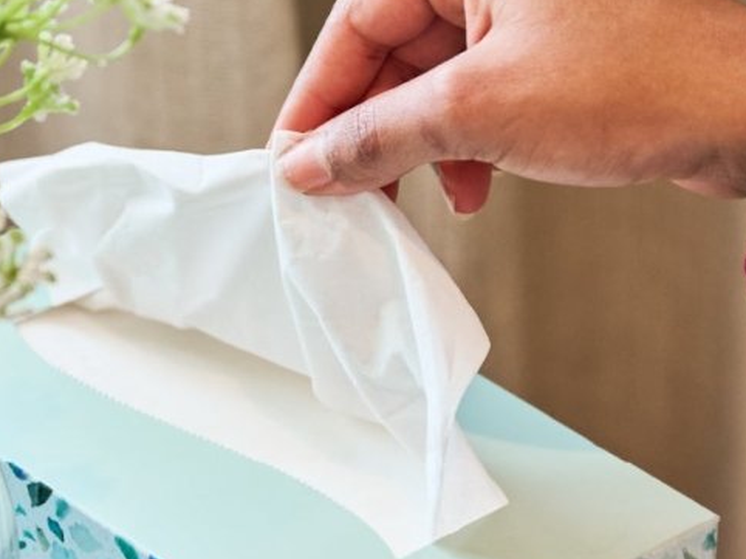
(1) what's the real distance the white tissue located at [262, 324] to the spot at [616, 322]
Roughly is fine. Write numbers in words.
Solution: twenty-nine centimetres
(2) Compare the white tissue located at [262, 324] with the spot at [678, 358]: which one is closer to the camera?
Solution: the white tissue located at [262, 324]
(3) Which is farther from the spot the photo was taken from, the spot at [616, 322] or the spot at [256, 239]?
Solution: the spot at [616, 322]
(4) Give the depth of the spot at [622, 519] relative to the camera. Roughly is fine. Write numbers in words.
Solution: eighty-four centimetres
(5) I want to know how far the spot at [678, 358] is from the spot at [256, 239]. Roughly is fine. Write numbers in words.
Solution: thirty-one centimetres
